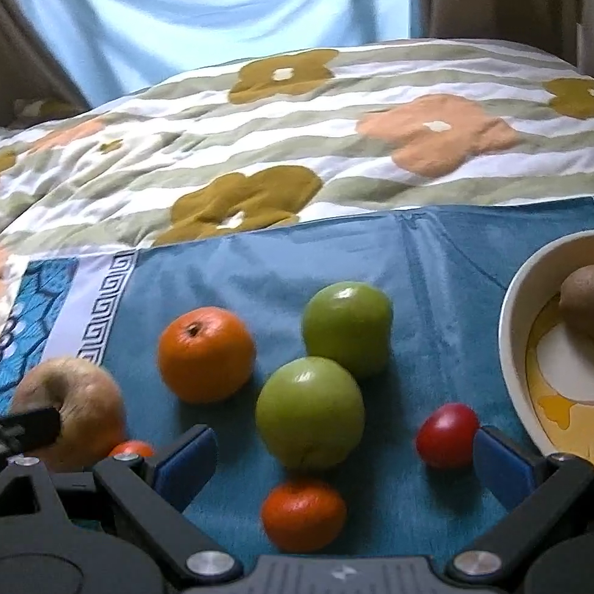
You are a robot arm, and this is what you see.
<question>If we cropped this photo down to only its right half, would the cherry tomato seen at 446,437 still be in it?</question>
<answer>yes</answer>
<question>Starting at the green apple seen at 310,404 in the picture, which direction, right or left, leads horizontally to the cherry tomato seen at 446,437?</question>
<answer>right</answer>
